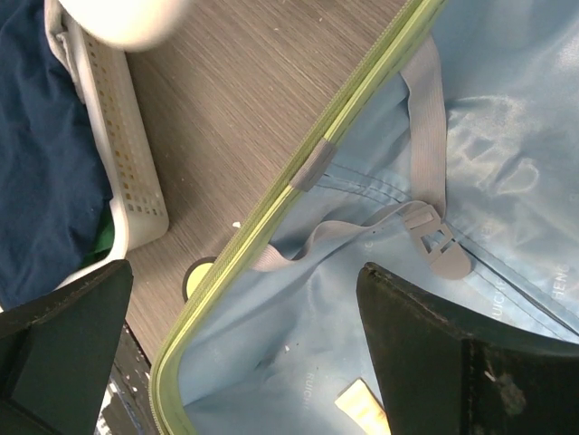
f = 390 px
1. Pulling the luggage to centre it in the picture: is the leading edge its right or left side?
left
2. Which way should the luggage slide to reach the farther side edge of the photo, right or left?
left
